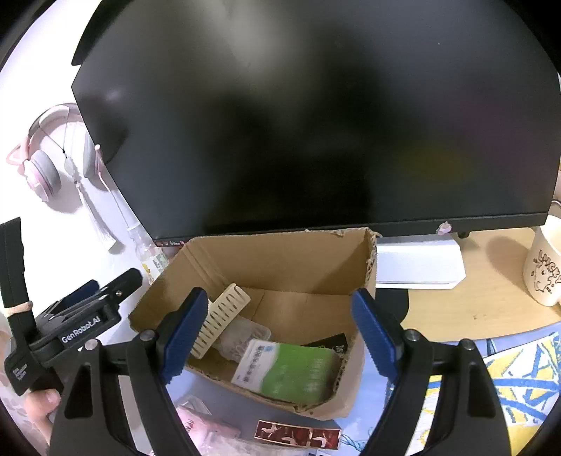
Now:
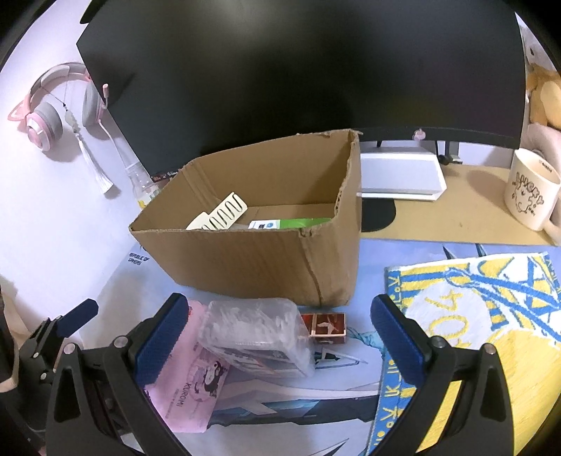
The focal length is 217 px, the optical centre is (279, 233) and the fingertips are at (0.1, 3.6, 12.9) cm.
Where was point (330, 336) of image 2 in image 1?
[323, 448]
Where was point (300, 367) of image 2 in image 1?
out of view
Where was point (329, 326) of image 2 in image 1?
[323, 440]
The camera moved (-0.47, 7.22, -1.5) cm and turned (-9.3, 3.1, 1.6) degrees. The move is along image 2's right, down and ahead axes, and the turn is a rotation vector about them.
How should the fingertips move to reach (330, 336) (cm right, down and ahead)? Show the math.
In image 1: (323, 448)
Lens distortion: too large to triangulate
Estimated depth ≈ 14.7 cm
Right of the camera ≈ 3.9 cm
Down from the camera ≈ 7.8 cm
Offset = (right, down, depth) - fingertips = (3.9, 7.8, 14.7) - (0.1, 3.6, 12.9) = (3.8, 4.2, 1.8) cm
Between the fingers? no
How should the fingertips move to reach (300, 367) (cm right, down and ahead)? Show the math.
In image 1: out of view, so can't triangulate
Estimated depth ≈ 11.6 cm
Right of the camera ≈ 1.3 cm
Down from the camera ≈ 8.4 cm
Offset = (right, down, depth) - fingertips = (1.3, 8.4, 11.6) - (0.1, 3.6, 12.9) = (1.2, 4.8, -1.3) cm
Between the fingers? no
